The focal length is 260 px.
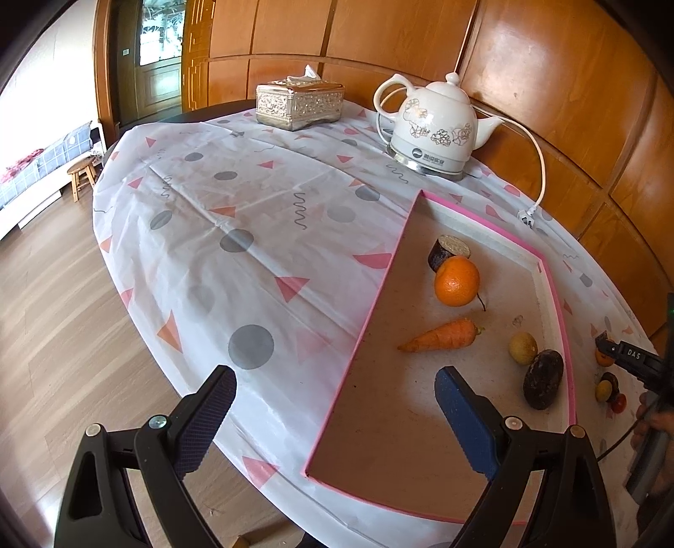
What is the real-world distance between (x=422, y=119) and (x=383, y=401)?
408 mm

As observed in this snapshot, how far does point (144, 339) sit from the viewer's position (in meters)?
0.178

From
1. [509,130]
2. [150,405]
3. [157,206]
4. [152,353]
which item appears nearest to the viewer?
[150,405]

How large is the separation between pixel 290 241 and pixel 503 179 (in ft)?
1.583

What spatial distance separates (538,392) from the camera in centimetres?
14.1

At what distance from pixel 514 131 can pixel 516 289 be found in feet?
1.224

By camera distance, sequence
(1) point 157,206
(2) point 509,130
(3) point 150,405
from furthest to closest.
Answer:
(2) point 509,130 → (1) point 157,206 → (3) point 150,405

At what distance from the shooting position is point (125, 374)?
0.519ft

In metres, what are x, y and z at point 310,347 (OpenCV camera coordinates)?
(-0.016, 0.035, 0.165)

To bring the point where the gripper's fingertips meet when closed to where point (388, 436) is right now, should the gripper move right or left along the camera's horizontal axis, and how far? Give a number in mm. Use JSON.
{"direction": "right", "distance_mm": 32}

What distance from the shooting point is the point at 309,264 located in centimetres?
21.1

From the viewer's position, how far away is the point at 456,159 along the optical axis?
364mm

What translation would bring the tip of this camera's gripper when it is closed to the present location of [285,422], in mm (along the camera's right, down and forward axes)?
(-29, 41, 8)

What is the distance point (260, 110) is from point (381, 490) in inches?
24.62

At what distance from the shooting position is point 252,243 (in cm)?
21.6

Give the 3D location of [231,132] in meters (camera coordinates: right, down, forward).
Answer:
(-0.201, -0.314, 0.403)

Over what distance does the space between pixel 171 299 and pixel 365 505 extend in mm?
206

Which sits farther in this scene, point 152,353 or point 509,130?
point 509,130

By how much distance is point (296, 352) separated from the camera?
16.2cm

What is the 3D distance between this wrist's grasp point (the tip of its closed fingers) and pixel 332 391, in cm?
3.2

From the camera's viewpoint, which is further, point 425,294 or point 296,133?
point 296,133

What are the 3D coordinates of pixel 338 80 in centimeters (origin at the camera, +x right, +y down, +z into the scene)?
(1.1, -58.1, 52.8)

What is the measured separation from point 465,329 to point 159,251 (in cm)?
26.5

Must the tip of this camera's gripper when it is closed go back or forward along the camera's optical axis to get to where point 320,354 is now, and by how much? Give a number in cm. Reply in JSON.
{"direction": "forward", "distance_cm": 3.3}

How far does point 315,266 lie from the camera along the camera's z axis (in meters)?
0.211

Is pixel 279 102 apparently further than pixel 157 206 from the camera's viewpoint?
Yes

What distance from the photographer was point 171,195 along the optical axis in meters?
0.248
